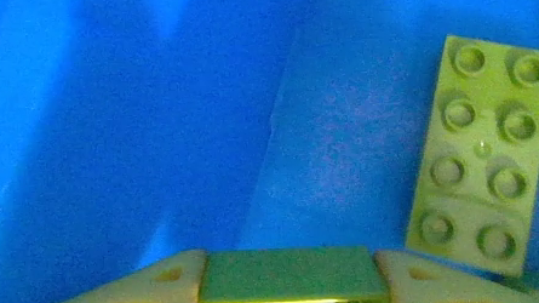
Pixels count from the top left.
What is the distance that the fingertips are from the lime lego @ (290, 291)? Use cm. 1.7 cm from the fingertips.
